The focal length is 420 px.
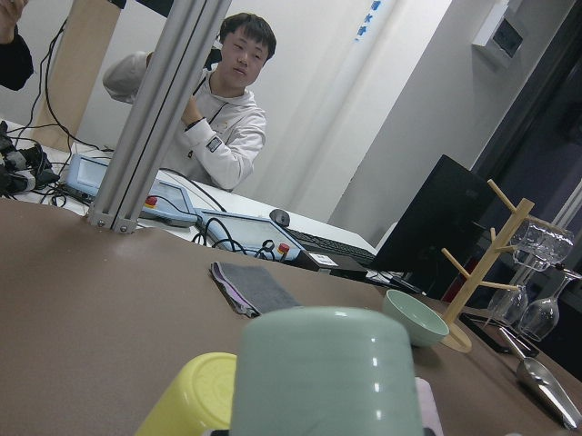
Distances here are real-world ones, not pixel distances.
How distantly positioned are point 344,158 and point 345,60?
595 millimetres

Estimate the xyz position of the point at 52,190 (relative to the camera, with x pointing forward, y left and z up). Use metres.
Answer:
(0.882, 0.499, 0.063)

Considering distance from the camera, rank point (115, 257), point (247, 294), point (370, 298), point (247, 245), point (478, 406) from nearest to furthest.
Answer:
point (115, 257), point (247, 294), point (478, 406), point (370, 298), point (247, 245)

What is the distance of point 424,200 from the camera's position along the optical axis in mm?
997

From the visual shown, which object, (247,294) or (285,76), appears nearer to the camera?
(247,294)

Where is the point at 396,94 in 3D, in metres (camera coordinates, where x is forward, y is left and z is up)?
(2.372, -0.591, 0.710)

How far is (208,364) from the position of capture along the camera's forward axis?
0.220m

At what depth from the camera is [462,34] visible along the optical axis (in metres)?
2.368

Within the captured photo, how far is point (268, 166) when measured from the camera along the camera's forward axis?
9.732 feet

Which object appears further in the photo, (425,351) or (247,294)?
(425,351)

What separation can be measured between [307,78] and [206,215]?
191.2cm

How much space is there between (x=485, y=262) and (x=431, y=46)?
5.859 feet

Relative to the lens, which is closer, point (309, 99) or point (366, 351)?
point (366, 351)

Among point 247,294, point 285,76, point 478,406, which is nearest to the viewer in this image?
point 247,294

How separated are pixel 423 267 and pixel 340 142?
155.8cm

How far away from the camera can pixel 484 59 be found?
2536 mm

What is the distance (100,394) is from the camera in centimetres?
36.7

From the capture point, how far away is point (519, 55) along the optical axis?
8.737 ft

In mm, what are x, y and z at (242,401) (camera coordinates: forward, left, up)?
(124, 14, -53)

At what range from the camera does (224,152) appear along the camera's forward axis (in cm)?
141.1

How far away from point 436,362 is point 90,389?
2.035 ft

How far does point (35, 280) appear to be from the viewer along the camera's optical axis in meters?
0.457

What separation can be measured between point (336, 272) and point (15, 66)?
102.6 cm
